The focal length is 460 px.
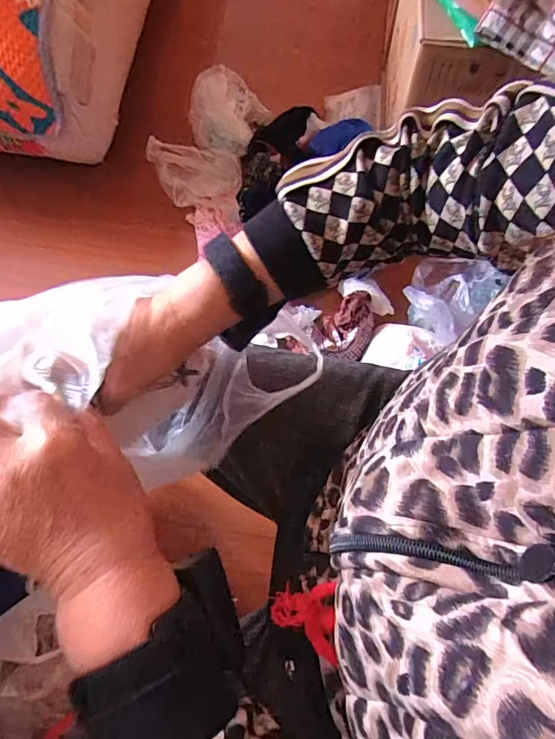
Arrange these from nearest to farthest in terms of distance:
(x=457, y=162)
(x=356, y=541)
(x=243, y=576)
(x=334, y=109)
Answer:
(x=356, y=541), (x=457, y=162), (x=243, y=576), (x=334, y=109)

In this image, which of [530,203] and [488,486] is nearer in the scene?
[488,486]

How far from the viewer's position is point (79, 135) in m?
0.889

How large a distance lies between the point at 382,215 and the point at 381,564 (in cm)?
23.0

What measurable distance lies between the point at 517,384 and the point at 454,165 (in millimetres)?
167

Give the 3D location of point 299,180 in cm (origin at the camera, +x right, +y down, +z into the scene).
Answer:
(1.6, -13.6, 32.9)

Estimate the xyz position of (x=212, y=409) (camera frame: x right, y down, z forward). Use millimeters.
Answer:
(-64, 40, 467)

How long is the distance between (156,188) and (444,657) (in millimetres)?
1068

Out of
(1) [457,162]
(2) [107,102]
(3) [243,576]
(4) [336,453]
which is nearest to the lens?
(1) [457,162]

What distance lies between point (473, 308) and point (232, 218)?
0.549 metres

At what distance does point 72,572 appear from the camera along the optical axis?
0.249m

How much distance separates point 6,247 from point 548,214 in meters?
1.136

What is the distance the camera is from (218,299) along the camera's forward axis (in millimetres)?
329

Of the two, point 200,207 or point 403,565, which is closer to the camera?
point 403,565

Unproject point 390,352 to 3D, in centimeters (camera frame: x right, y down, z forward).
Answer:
(20.4, -3.1, 80.8)

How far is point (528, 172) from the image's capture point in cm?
23.9

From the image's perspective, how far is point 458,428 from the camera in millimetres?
204

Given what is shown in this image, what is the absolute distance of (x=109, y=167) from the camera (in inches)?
42.36

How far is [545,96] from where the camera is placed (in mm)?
241

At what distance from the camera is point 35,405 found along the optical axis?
0.273 m

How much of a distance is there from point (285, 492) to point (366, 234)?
28.4 cm

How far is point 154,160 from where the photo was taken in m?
1.041

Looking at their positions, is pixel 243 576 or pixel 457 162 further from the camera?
pixel 243 576
